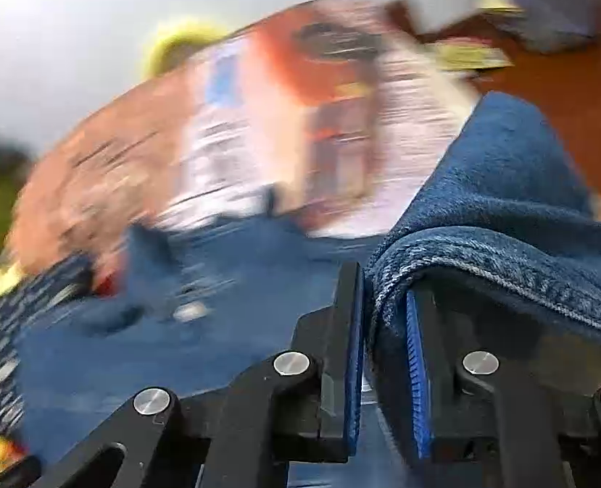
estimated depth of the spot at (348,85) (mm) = 597
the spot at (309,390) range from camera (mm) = 78
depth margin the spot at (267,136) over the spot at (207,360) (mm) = 214
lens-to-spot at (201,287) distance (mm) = 417
